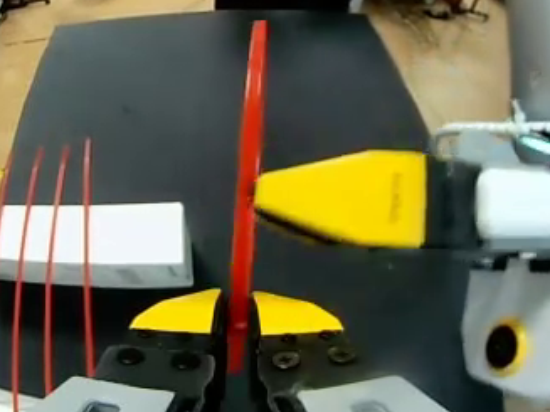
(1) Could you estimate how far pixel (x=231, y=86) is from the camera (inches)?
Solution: It's about 21.8 in away.
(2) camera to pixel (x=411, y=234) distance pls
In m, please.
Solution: Approximately 0.100 m.
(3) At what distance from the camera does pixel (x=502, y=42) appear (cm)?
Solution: It's about 207.0 cm away.
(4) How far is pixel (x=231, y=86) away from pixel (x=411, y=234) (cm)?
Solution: Straight line: 50.8 cm.
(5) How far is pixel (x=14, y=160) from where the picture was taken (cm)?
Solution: It's 44.2 cm away.
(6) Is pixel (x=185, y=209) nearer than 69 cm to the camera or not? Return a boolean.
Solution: True
